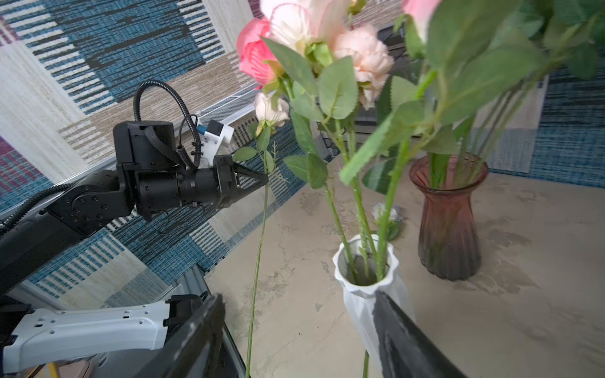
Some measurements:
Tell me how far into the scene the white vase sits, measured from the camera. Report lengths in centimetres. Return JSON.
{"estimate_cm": 22.1}
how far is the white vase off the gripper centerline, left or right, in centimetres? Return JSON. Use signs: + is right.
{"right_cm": 6.5}
